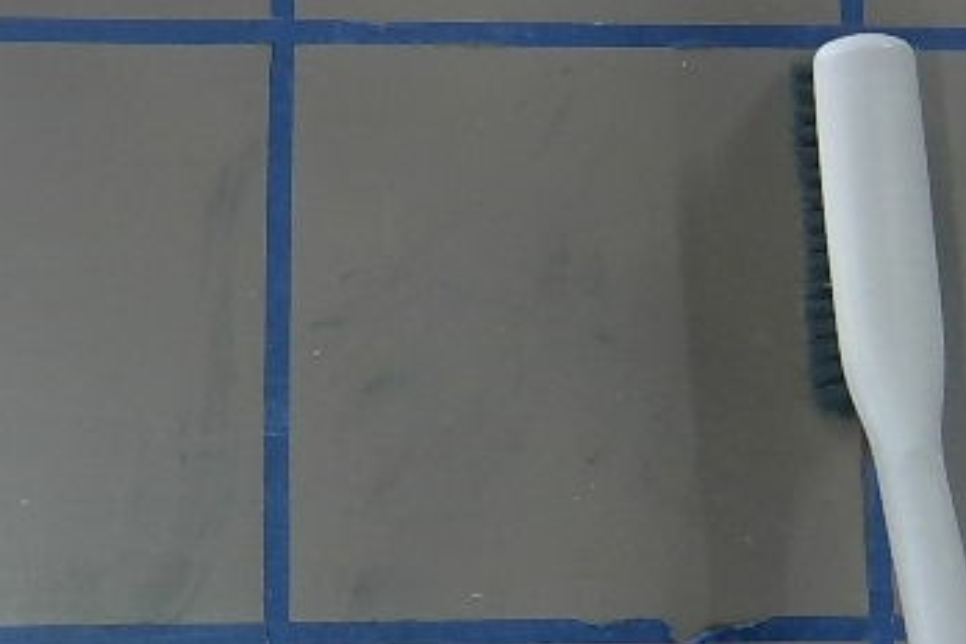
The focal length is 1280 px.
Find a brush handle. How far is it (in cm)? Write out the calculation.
Pixel: (867, 76)
Endpoints: (849, 381), (942, 369)
Size in the image = sqrt((942 - 849)^2 + (381 - 369)^2) = 94 px
Actual size ≈ 3.4 cm
Depth = focal length * actual size / size in the image = 1280 * 3.4 / 94 = 46.3 cm
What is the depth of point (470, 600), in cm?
50.3
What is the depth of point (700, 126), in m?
0.528
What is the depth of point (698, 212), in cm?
52.4
